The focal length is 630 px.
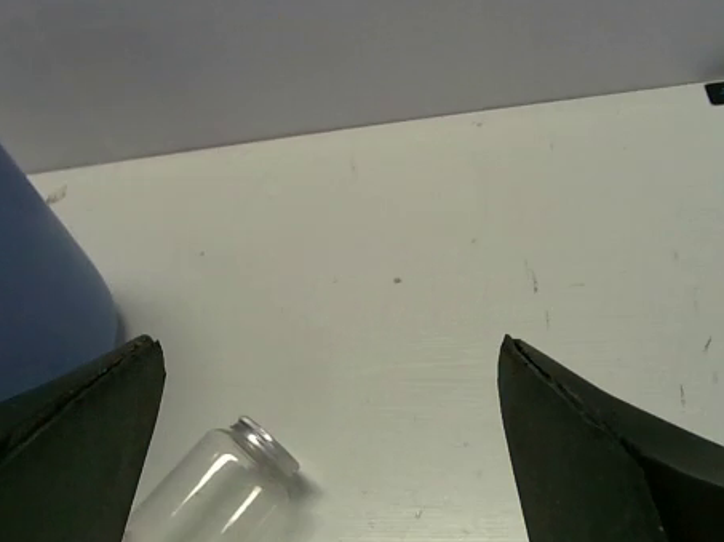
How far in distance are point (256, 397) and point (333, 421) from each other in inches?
2.78

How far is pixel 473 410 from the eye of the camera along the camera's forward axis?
0.436m

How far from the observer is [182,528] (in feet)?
1.383

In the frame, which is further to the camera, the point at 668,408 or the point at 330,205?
the point at 330,205

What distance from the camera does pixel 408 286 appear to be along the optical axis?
1.715 feet

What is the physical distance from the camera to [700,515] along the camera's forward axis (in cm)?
6.3

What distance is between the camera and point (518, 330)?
469mm

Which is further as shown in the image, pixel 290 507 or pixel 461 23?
pixel 461 23

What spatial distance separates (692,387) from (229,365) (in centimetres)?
34.5

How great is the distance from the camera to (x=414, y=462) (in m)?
0.422

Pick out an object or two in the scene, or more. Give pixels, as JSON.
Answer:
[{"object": "clear bottle", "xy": [203, 520]}]

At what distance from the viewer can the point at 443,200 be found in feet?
1.896

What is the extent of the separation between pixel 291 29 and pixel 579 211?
320 mm

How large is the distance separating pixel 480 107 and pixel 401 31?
11.4 centimetres

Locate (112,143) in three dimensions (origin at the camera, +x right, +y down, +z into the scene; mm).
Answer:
(-299, -153, 748)

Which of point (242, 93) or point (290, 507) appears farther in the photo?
point (242, 93)

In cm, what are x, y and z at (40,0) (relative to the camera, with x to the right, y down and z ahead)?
(-32.0, -26.9, 61.9)

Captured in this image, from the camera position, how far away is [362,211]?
59.7 centimetres
